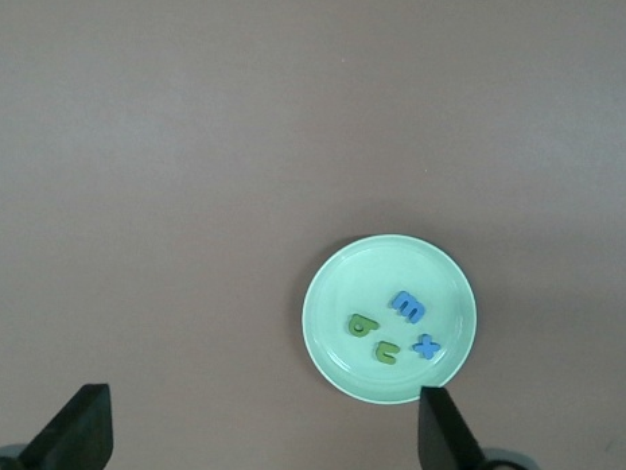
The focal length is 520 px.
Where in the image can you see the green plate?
x=346, y=288
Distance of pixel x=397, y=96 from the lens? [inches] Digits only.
23.8
